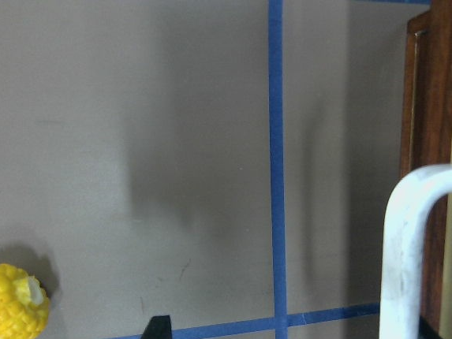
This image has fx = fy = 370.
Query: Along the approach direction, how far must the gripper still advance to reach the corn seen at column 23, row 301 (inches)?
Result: 1.7
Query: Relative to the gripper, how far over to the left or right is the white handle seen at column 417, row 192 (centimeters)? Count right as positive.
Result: 5.1
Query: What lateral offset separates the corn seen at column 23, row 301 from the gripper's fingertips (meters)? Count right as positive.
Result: -0.142
